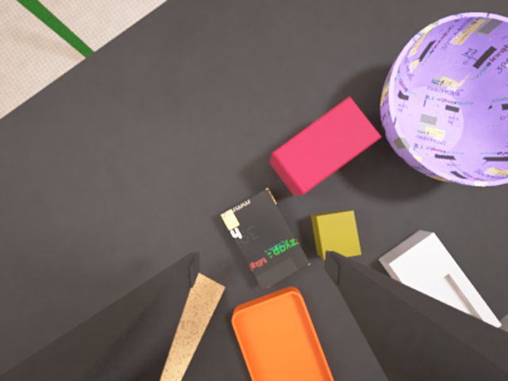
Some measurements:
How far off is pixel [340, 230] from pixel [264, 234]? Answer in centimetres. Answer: 7
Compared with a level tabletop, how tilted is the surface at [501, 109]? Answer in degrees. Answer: 52
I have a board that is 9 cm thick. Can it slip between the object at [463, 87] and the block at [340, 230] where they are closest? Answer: No.
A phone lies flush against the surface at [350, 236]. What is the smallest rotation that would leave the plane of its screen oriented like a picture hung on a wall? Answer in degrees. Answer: 90
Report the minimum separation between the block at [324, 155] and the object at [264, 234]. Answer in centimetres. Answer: 2
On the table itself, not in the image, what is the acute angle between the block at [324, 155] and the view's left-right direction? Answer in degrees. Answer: 36
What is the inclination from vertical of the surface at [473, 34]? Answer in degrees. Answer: 19
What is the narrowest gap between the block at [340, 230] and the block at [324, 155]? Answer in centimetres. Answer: 3
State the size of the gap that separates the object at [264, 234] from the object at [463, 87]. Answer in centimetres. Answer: 11
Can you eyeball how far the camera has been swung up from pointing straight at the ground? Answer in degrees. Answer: 3
